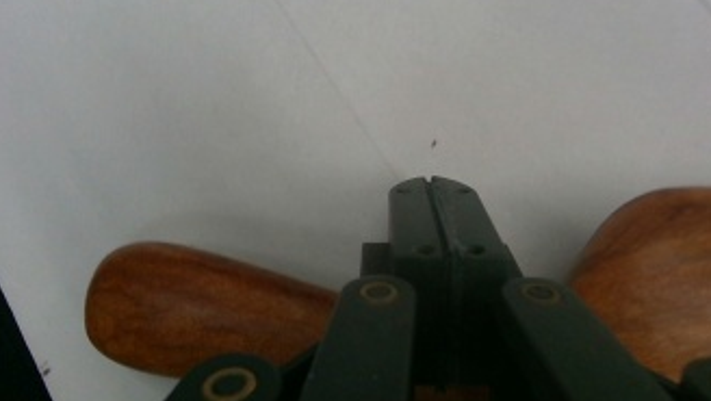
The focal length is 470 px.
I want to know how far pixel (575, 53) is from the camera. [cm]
12
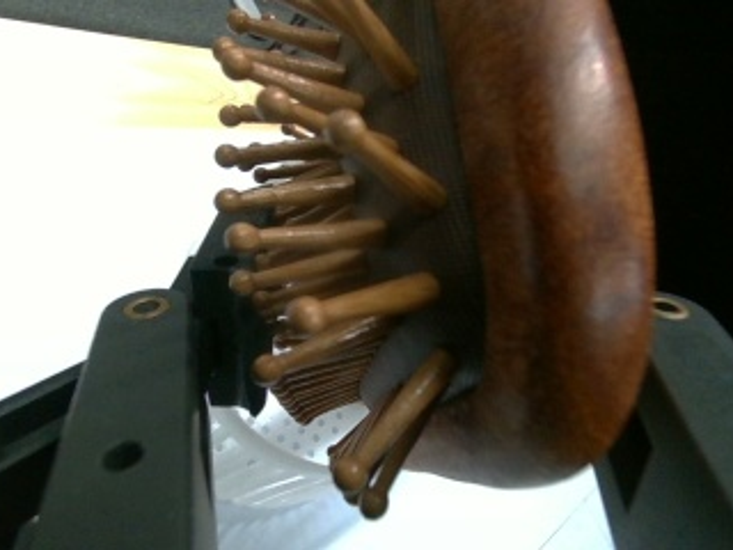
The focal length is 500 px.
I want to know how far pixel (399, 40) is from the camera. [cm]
8
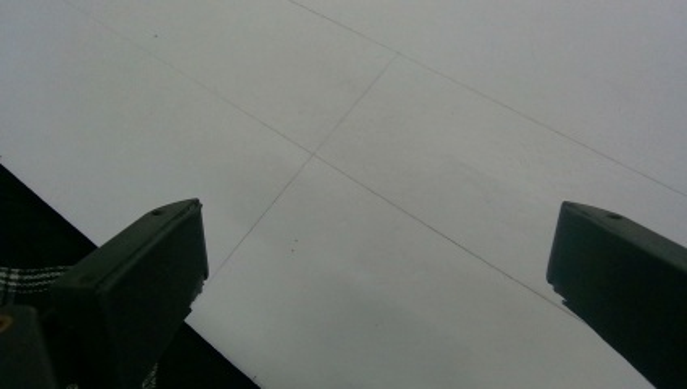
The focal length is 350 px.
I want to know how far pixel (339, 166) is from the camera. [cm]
20
